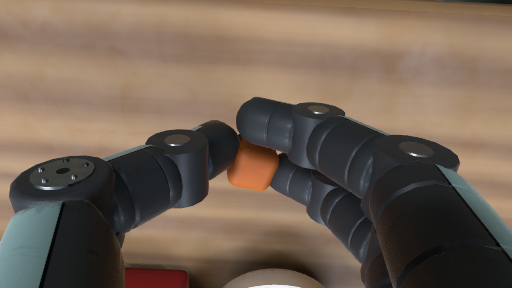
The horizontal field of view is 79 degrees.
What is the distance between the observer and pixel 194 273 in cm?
32.9

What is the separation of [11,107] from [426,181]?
299 mm

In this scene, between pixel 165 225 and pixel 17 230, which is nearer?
pixel 17 230

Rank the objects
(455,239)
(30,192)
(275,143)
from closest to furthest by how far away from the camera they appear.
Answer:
(455,239) → (30,192) → (275,143)

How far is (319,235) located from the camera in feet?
0.999

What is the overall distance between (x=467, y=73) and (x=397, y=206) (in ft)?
0.707

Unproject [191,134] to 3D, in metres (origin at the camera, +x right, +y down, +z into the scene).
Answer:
(-0.027, -0.004, 0.129)

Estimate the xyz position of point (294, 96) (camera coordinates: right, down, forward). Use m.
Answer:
(0.030, -0.037, 0.244)

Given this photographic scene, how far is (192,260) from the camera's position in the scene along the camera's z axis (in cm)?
32.1

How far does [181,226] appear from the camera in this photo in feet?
0.990

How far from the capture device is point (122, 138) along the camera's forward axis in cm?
26.1

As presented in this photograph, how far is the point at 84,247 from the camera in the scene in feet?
0.228

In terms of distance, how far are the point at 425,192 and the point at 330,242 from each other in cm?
25.5

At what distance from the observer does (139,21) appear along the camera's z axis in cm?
22.1

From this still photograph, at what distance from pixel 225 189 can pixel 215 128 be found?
0.501ft

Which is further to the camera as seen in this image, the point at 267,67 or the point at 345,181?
the point at 267,67

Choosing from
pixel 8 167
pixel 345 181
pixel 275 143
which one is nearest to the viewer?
pixel 345 181

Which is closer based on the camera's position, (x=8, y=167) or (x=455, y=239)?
(x=455, y=239)

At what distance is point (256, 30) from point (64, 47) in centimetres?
14.3

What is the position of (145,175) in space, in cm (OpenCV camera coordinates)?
(-3.7, 1.1, 10.4)

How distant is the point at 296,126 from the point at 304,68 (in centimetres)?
12.6

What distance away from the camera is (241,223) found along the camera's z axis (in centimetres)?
29.9

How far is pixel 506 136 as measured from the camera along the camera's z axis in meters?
0.256
